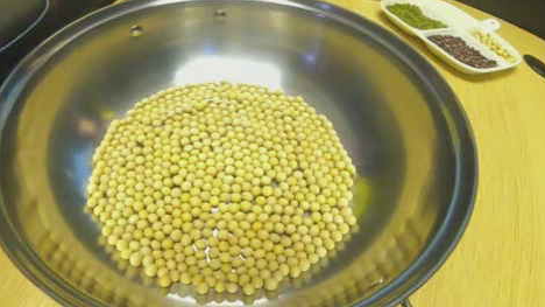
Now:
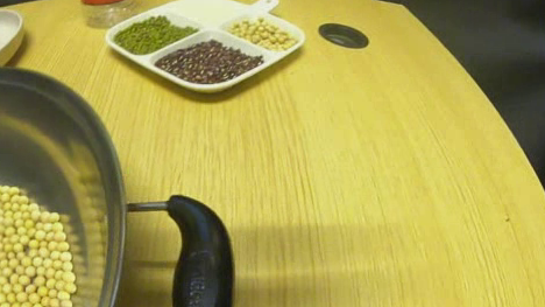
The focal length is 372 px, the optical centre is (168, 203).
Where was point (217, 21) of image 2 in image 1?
[460, 24]
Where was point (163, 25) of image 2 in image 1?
[418, 12]
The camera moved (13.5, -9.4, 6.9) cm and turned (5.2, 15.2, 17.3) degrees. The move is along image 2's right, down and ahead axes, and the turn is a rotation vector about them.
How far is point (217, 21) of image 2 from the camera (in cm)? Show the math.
Match in image 1: (460, 24)
Lens distortion: too large to triangulate
Depth by eye ≈ 32.4 cm
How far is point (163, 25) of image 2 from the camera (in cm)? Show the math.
Match in image 1: (418, 12)
Lens distortion: too large to triangulate
Depth by eye ≈ 33.5 cm
